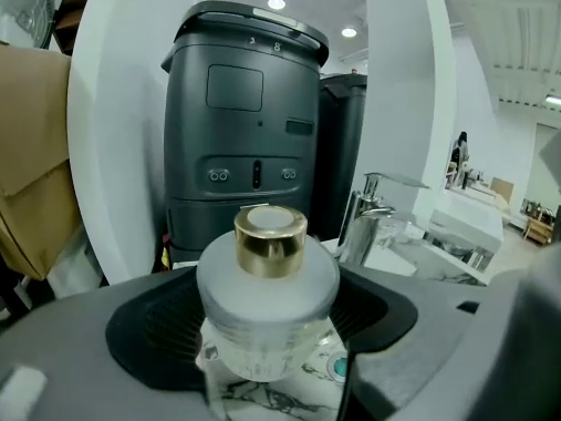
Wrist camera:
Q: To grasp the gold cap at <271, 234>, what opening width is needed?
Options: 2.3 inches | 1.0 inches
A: 1.0 inches
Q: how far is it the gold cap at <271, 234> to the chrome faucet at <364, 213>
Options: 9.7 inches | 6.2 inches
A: 6.2 inches
